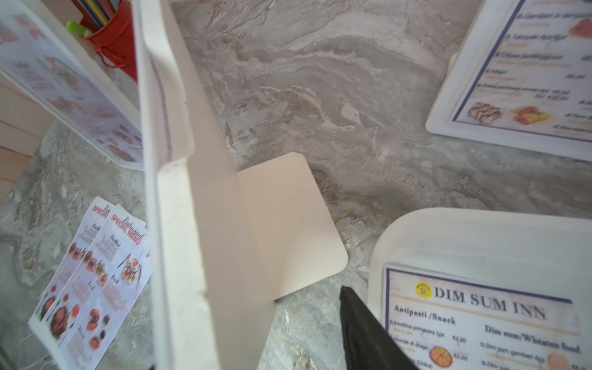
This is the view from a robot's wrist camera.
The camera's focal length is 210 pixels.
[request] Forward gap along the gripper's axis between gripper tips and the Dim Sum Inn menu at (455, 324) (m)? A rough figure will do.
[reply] Around 0.05 meters
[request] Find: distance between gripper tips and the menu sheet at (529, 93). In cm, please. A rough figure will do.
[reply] Around 26 centimeters
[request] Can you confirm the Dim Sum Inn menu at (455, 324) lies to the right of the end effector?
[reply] Yes
